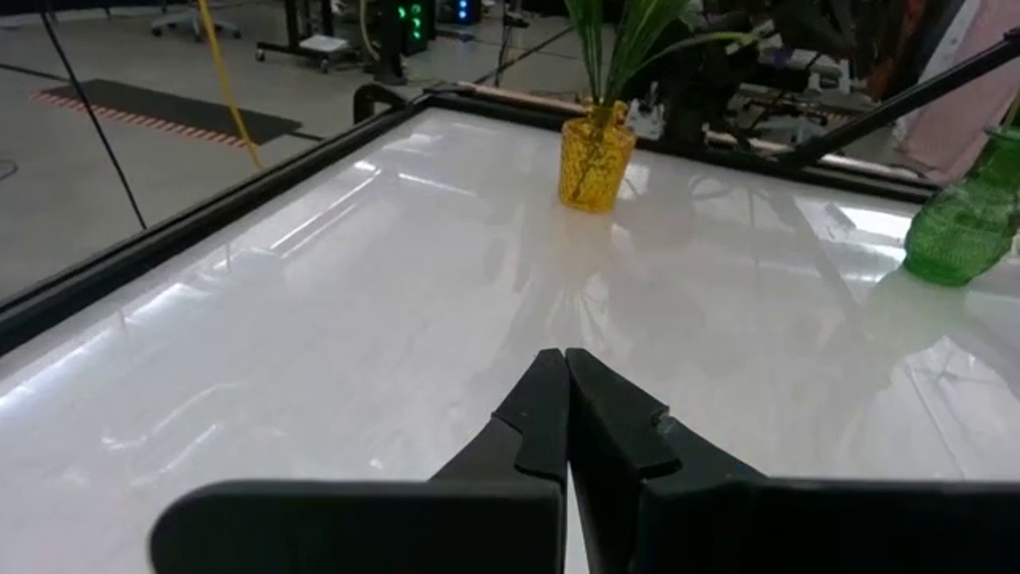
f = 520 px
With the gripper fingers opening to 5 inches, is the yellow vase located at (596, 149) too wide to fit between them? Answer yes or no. No.
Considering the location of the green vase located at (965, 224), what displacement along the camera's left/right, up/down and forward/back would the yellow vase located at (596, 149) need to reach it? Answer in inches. Right by 12 inches, down by 3 inches and back by 2 inches.
